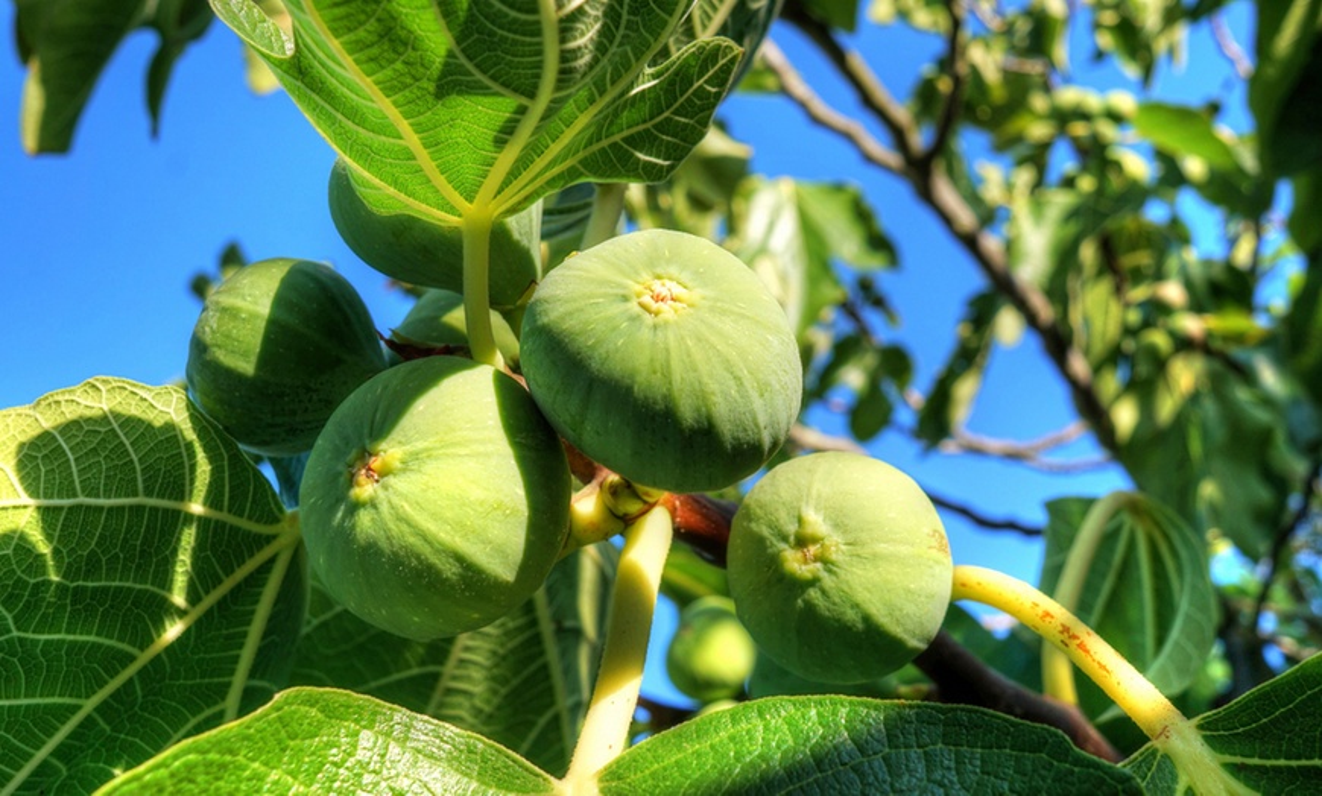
Prompt: If you measured from the camera, would the green leaf underside at [482, 666] or the unripe fig at [436, 497] be closer?
Response: The unripe fig.

Prompt: Judging by the image, how wide do you think the unripe fig at [436, 497] is?
Response: Approximately 0.041 meters.

Prompt: distance from the green leaf underside at [482, 666] to the unripe fig at [436, 497]?
Response: Approximately 0.093 meters.

